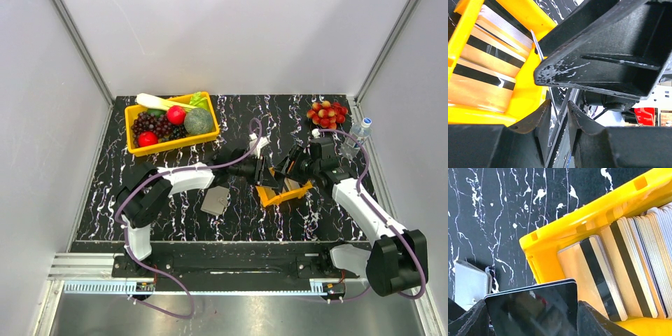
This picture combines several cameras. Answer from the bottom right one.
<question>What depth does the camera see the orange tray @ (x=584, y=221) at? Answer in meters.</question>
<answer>around 0.18 m</answer>
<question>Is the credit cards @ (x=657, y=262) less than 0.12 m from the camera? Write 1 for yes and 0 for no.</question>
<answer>0</answer>
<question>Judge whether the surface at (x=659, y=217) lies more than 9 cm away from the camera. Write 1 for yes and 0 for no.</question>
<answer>1</answer>
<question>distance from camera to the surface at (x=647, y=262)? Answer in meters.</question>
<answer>around 0.20 m</answer>
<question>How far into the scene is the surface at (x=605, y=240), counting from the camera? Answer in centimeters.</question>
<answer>around 23 cm</answer>
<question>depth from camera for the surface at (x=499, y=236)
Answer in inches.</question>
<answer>around 13 in</answer>
